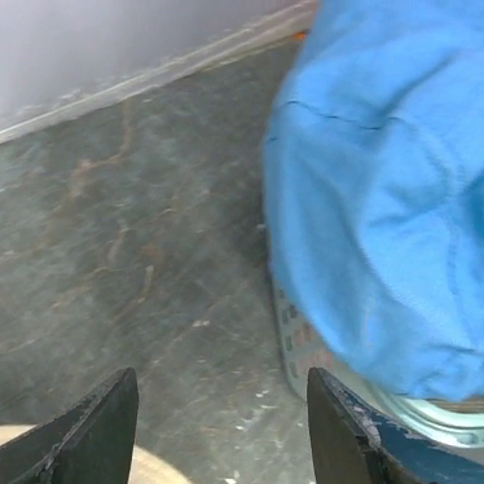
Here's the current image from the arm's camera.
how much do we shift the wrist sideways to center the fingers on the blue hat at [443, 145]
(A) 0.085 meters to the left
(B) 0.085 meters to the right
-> (B) 0.085 meters to the right
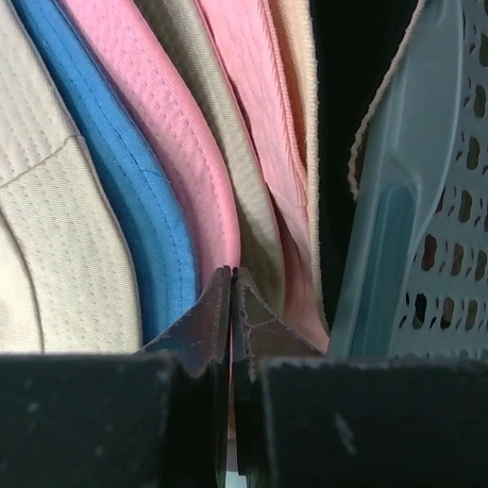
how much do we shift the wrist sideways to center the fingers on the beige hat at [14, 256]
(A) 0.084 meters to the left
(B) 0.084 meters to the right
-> (A) 0.084 meters to the left
